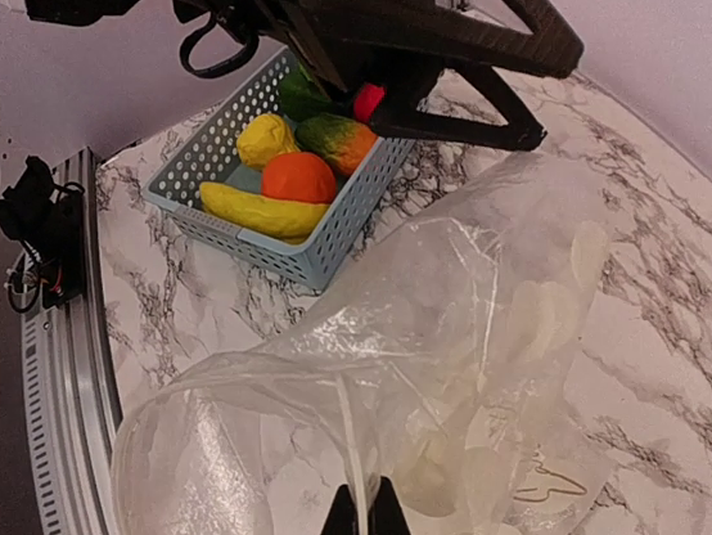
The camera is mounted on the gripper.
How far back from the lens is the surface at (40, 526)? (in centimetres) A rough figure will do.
Roughly 31 centimeters

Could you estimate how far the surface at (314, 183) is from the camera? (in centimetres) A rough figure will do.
Roughly 42 centimeters

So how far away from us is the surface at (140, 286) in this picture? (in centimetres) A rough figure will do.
Roughly 46 centimeters

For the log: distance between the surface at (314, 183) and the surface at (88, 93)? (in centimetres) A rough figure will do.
Roughly 47 centimeters

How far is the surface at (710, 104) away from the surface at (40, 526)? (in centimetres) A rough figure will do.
Roughly 88 centimeters

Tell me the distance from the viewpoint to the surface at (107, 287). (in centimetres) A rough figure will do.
Roughly 47 centimeters

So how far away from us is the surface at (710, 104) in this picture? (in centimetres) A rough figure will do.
Roughly 39 centimeters

